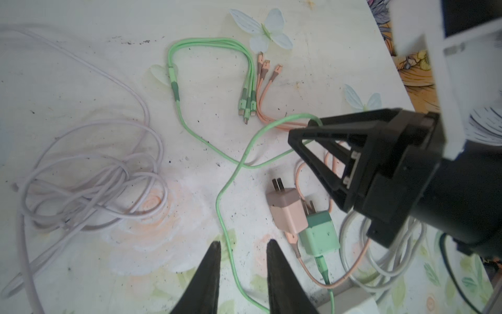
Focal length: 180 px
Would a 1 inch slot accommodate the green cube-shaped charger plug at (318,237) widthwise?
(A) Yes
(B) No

(B)

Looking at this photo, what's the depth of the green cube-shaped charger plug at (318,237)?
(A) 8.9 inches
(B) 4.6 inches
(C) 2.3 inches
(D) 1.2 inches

(A)

